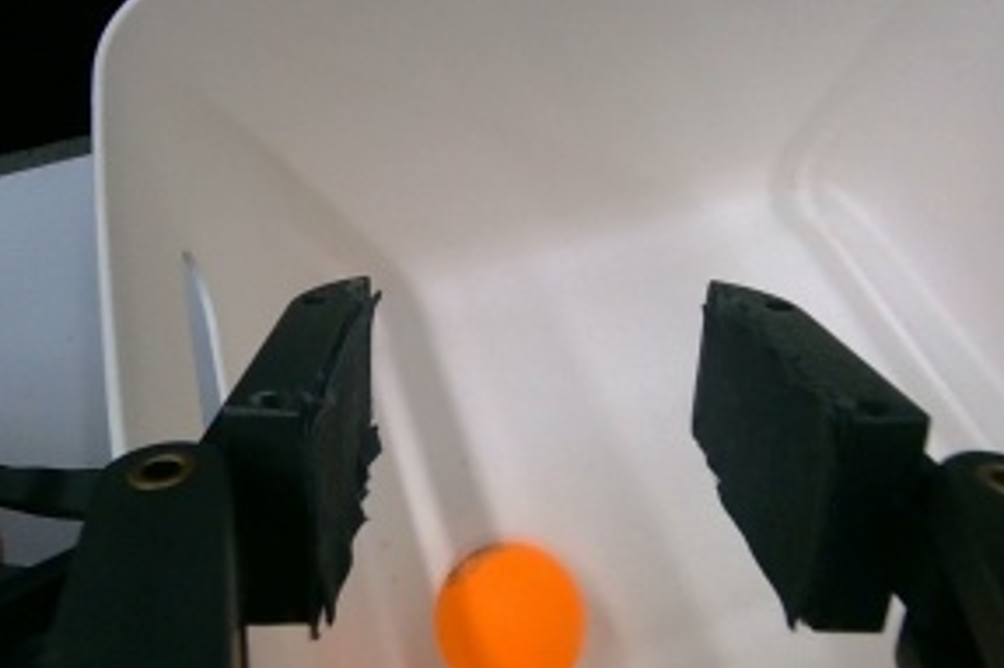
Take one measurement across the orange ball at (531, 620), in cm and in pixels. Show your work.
Physical size ≈ 4.5 cm
Opposite edges: (435, 620), (585, 620)
Size in the image = 585 − 435 = 150 px
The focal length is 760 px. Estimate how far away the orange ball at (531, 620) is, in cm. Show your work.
Distance = focal length × physical size / size in the image = 760 × 4.5 / 150 = 22.8 cm
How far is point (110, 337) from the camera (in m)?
0.113
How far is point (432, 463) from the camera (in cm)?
25.6
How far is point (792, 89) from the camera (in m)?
0.275
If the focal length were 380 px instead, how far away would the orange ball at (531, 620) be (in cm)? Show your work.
Distance = focal length × physical size / size in the image = 380 × 4.5 / 150 = 11.4 cm
